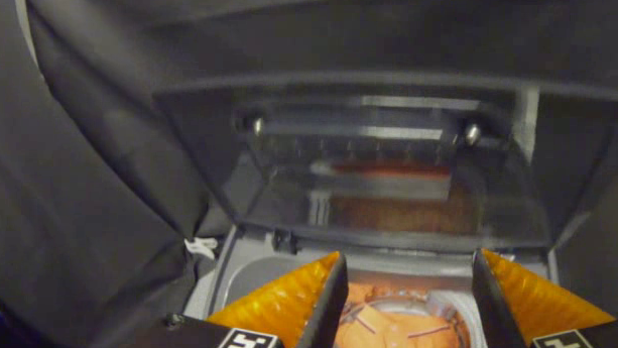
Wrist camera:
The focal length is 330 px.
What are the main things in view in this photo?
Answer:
A grey appliance with a raised see-through lid, dark cloth around it, orange material below, and two gripper fingers.
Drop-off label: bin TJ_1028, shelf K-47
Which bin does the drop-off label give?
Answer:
The label gives bin TJ_1028.
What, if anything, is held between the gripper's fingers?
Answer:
Nothing
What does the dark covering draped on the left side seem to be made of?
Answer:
It seems to be made of fabric.
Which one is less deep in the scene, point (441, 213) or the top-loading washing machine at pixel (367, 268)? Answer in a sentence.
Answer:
Point (441, 213) is closer.
